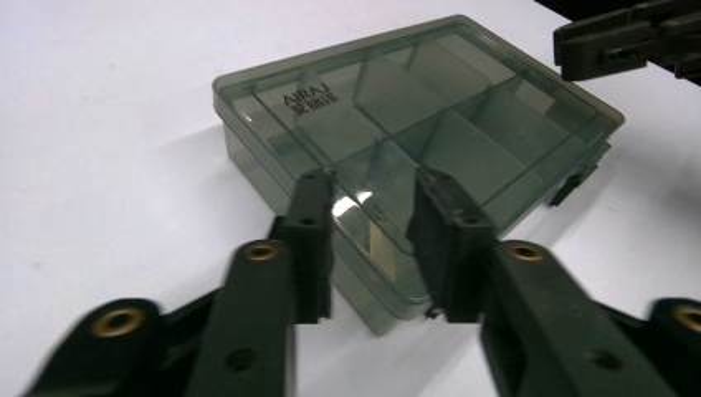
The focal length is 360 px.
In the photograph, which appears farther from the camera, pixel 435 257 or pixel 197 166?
pixel 197 166

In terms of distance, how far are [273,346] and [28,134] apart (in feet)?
0.690

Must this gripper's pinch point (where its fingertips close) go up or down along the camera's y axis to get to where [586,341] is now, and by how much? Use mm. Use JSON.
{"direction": "down", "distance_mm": 19}

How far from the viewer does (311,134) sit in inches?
6.25

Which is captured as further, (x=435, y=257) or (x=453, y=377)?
(x=453, y=377)

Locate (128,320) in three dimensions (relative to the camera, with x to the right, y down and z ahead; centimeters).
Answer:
(-3.8, 2.1, 6.1)

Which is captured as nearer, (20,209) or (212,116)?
(20,209)

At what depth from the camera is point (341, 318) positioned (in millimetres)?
156

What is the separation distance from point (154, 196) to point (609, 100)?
0.383 metres

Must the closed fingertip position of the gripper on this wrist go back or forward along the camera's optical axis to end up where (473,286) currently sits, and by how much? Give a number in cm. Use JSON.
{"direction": "back", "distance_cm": 2.8}

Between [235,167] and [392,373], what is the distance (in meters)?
0.129

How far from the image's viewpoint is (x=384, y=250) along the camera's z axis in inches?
5.09

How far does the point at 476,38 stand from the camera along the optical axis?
0.853 ft

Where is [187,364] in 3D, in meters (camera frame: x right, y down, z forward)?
(-0.029, 0.030, 0.064)

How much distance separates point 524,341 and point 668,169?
1.037 ft

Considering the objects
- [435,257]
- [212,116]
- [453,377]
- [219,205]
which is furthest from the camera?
[212,116]

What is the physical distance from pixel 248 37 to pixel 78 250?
0.197 metres

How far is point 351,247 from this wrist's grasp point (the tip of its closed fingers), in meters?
0.026

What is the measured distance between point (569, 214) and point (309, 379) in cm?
18.6

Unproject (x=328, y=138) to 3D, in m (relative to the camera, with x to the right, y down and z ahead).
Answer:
(-0.010, -0.027, 0.161)

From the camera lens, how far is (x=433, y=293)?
92 mm

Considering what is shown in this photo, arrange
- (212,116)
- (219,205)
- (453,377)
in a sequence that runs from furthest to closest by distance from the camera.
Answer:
(212,116)
(219,205)
(453,377)

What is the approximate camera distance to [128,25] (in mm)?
257

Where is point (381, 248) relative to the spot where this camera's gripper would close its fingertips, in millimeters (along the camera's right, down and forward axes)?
(1, 16, 18)

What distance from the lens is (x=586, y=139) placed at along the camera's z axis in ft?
0.644

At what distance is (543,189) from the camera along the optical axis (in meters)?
0.160

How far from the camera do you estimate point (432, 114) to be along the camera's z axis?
197mm
